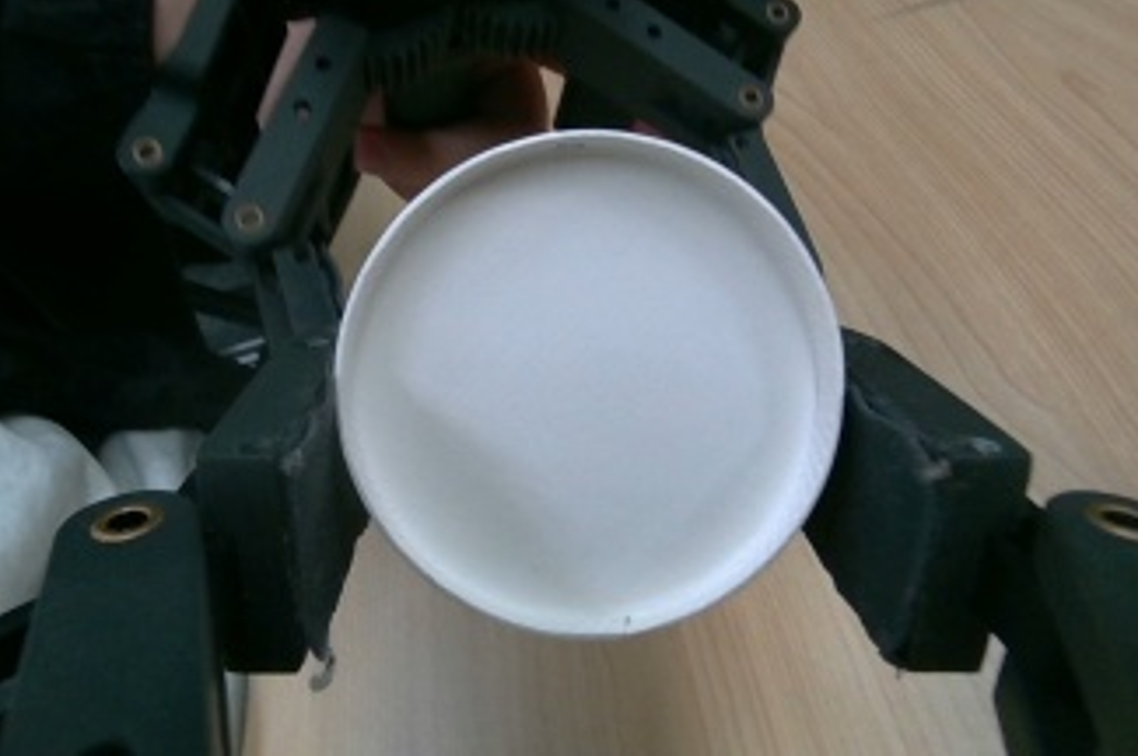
The small cup at 590,362 less wide than 0.03 meters? No.
Camera-to-small cup at 590,362 range? 0.085 meters.
